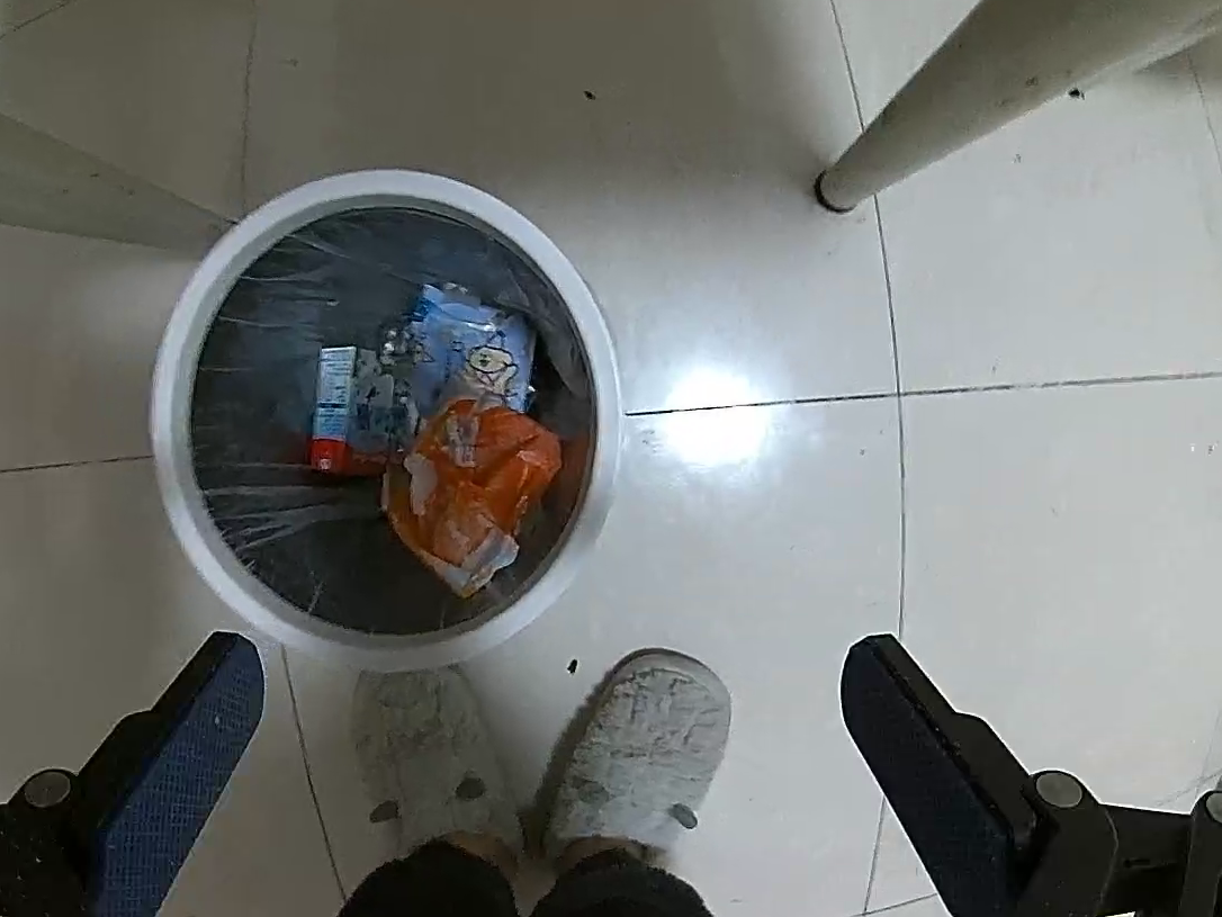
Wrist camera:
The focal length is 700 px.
what depth is the trash bin at About 15.8 inches.
Can I get the width of the orange bag? About 4.0 inches.
